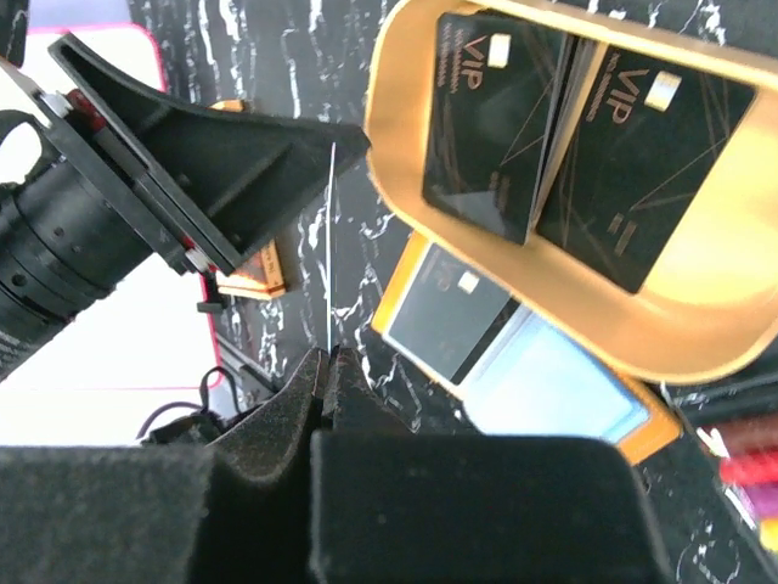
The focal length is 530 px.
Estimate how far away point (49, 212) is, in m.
0.21
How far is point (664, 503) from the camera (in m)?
0.24
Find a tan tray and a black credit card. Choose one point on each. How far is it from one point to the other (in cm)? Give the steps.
Tan tray: at (776, 218), depth ≈ 16.7 cm
Black credit card: at (665, 110), depth ≈ 18.4 cm
Difference across the image ≈ 4.8 cm
Depth difference = 18.4 - 16.7 = 1.7 cm
Distance = sqrt(difference across the image^2 + depth difference^2) = sqrt(4.8^2 + 1.7^2) = 5.1 cm
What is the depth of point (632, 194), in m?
0.20
